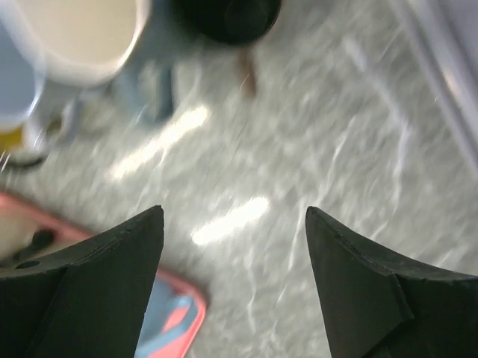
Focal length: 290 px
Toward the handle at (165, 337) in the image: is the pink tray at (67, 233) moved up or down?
down
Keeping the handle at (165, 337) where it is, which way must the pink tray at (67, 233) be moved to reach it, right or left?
right
